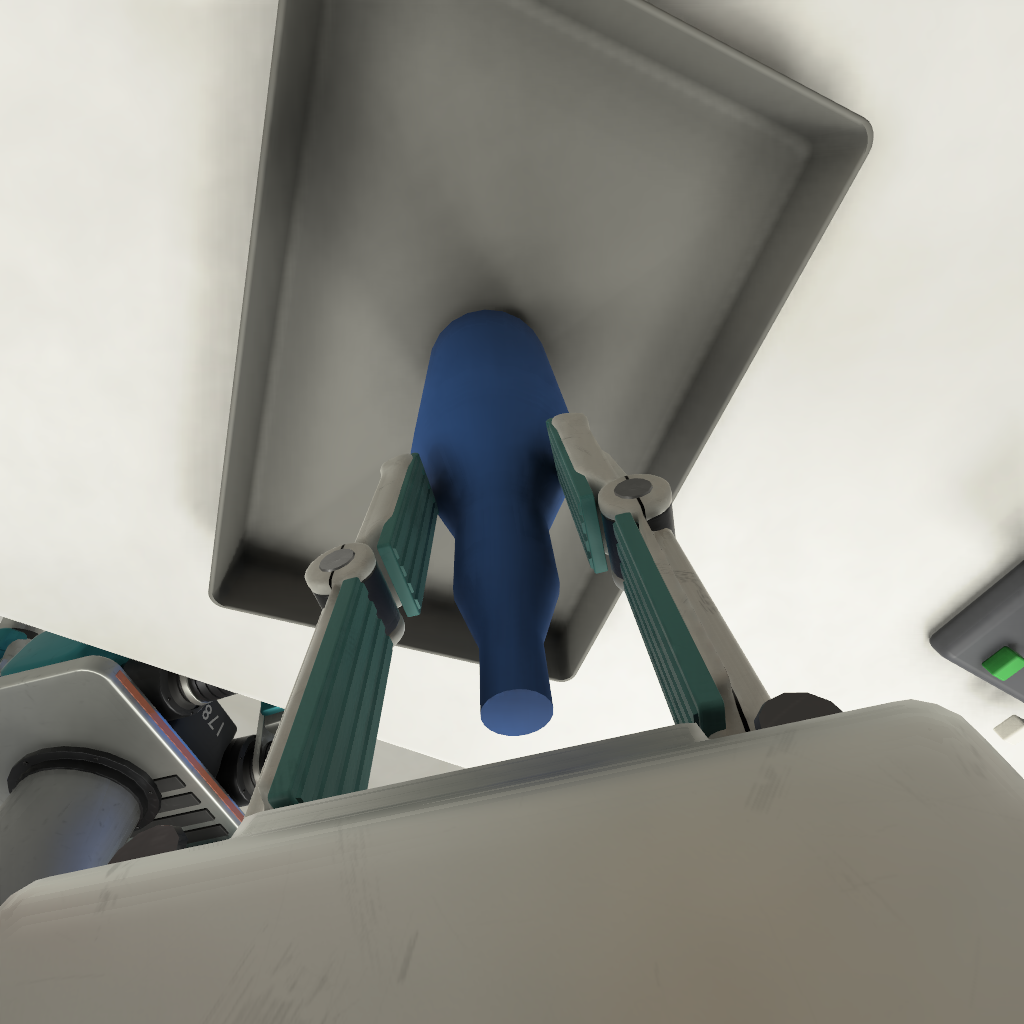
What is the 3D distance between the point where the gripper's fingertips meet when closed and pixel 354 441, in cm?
18.5

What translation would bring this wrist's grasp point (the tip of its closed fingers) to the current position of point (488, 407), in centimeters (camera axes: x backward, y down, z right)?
(-1.8, -3.0, -0.2)

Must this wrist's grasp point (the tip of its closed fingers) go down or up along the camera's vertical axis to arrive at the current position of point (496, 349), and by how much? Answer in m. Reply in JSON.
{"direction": "up", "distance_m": 0.063}

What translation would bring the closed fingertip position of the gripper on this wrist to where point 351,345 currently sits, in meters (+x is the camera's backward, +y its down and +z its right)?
(-0.130, -0.086, -0.083)

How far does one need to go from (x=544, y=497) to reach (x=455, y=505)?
29 mm

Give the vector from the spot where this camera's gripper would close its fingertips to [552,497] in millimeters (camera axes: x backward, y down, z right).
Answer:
(-10, 2, 20)

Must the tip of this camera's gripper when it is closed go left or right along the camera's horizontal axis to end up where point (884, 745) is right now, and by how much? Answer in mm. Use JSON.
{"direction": "right", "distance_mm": 38}

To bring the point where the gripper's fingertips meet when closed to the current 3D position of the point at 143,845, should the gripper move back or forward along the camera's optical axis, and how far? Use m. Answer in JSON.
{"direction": "back", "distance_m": 0.112}

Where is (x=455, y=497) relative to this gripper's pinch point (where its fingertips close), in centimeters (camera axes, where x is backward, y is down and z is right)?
(-0.4, 0.2, -1.2)

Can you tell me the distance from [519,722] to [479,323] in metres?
0.21

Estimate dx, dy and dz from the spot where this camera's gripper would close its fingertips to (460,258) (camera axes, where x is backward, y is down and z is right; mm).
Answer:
(-112, -126, -21)

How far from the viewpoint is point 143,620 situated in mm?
390

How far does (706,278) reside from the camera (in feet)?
0.97

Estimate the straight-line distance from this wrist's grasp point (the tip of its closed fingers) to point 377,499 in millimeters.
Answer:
36

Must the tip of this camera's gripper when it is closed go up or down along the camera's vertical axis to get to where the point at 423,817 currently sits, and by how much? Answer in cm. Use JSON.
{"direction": "down", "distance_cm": 3.5}

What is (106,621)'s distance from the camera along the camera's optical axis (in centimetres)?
38.8

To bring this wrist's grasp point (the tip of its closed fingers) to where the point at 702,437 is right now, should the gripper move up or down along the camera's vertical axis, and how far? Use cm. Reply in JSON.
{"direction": "up", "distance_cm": 3.4}

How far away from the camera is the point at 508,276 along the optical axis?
0.29 meters

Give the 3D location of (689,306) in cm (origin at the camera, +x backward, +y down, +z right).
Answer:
(-30.2, -11.5, 9.9)
